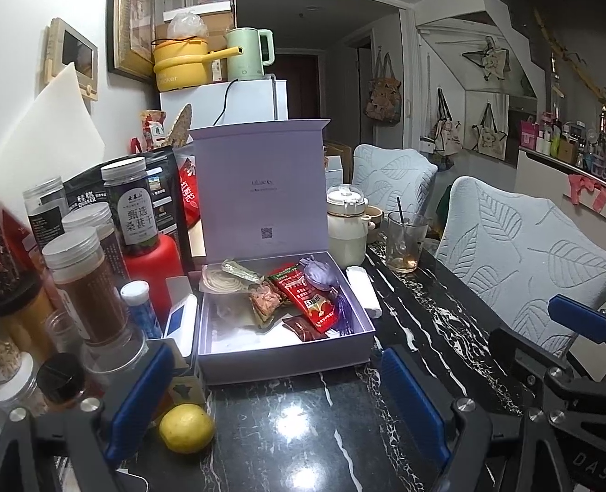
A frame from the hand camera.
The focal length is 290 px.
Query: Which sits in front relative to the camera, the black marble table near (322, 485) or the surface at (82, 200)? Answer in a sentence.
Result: Of the black marble table near (322, 485) and the surface at (82, 200), the one in front from the camera's view is the black marble table near (322, 485).
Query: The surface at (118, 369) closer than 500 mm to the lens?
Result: yes
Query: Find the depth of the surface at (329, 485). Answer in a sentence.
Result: The distance from the camera to the surface at (329, 485) is 207 mm.
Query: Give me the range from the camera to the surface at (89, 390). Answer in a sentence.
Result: From the viewpoint of this photo, the surface at (89, 390) is 205 mm away.
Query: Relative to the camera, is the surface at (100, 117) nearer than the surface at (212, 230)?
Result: no
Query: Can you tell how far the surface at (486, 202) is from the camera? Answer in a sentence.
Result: The estimated depth of the surface at (486, 202) from the camera is 545 mm.
